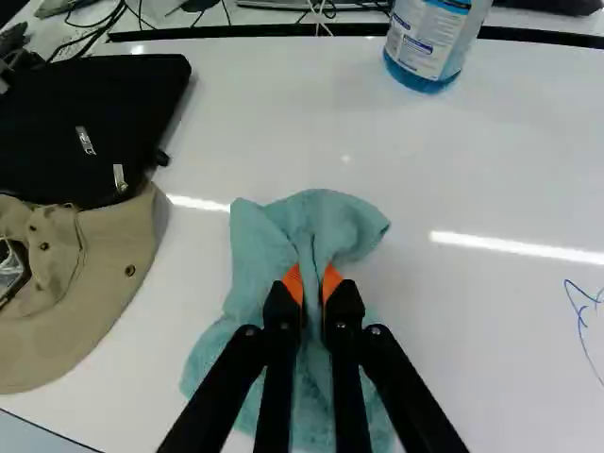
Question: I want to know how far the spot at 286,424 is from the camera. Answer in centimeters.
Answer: 8.3 cm

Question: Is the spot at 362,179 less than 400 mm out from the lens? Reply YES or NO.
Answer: YES

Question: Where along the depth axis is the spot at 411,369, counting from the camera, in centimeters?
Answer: 10.2 cm

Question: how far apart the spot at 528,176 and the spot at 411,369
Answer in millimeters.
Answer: 283 mm

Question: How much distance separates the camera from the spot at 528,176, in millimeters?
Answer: 253 mm

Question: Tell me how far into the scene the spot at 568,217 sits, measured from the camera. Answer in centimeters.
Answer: 23.2 cm

